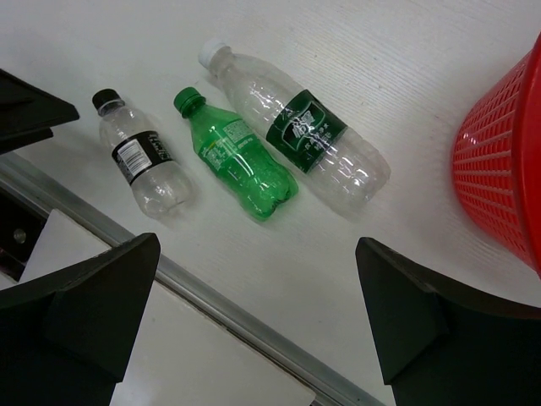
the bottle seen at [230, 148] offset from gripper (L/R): left by 3.5 centimetres
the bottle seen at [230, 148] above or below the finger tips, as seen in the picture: above
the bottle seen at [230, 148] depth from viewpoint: 32.8 centimetres
